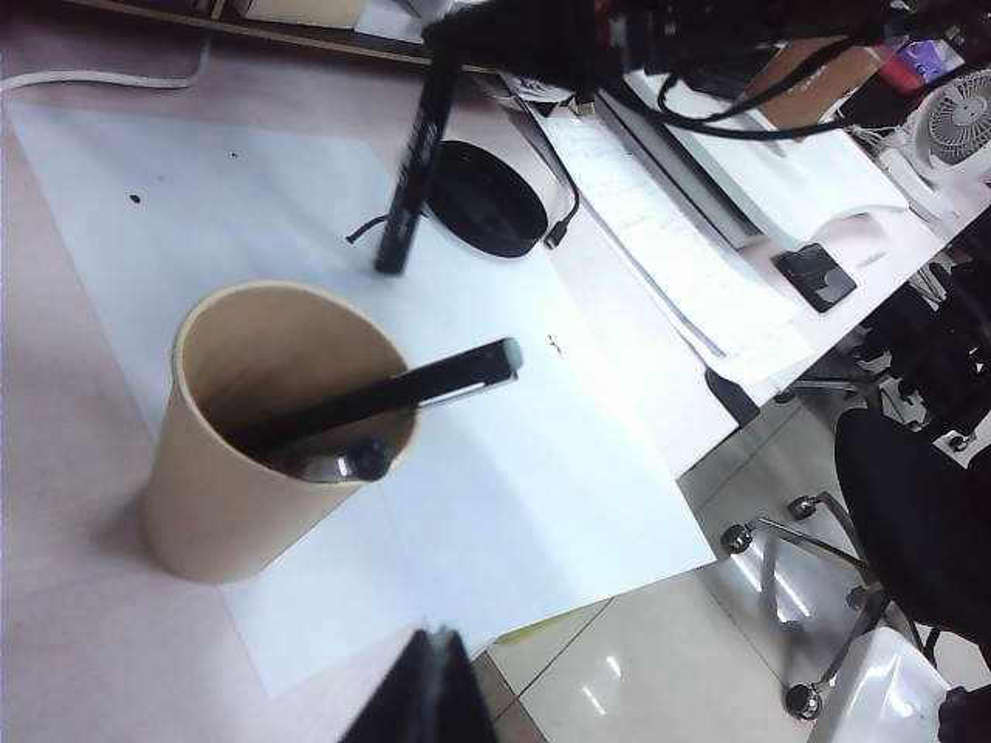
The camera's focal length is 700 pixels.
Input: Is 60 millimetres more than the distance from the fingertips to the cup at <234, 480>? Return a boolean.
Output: False
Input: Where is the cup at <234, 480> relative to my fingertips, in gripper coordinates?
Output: Left by 66 millimetres, down by 39 millimetres, forward by 88 millimetres
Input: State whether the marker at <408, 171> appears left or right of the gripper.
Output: left
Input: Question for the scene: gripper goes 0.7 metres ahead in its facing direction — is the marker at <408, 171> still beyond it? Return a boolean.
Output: False
